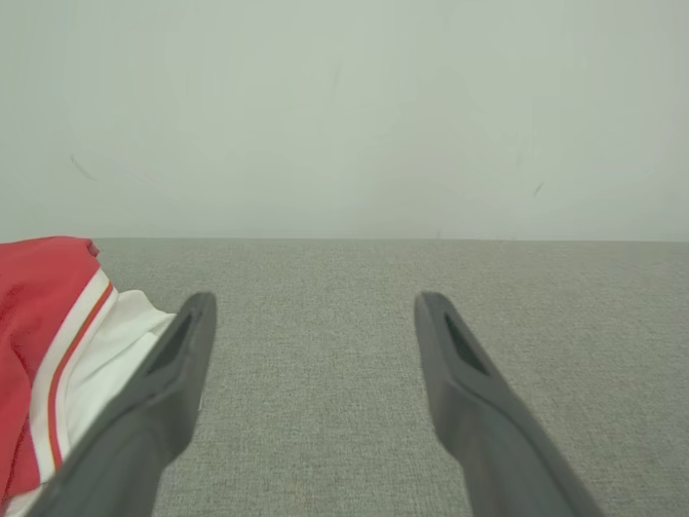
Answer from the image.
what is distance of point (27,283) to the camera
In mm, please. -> 244 mm
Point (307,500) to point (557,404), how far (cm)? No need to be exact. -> 15 cm
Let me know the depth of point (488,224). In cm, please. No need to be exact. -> 65 cm
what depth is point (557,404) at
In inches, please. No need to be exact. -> 11 in
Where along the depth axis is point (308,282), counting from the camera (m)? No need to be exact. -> 0.38 m
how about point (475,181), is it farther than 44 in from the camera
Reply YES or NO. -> NO
